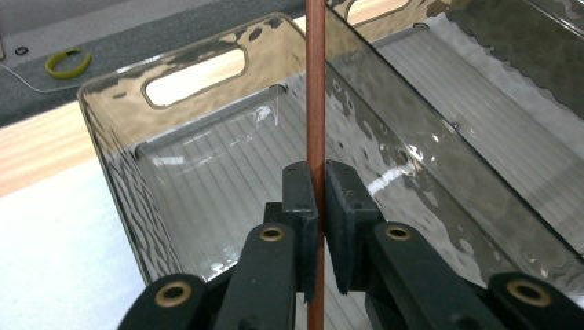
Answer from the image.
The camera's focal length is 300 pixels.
Give me the depth of the brown chopstick at pixel x=314, y=90.
[1] 90 mm [2] 188 mm [3] 43 mm
Answer:
[1]
How far away does the surface at x=35, y=32 sit from the point where this was shot?
[1] 1982 mm [2] 1298 mm [3] 3027 mm
Answer:
[2]
How far away does the surface at x=101, y=26 sit from the point where this was shot?
[1] 2027 mm [2] 1336 mm
Answer:
[2]
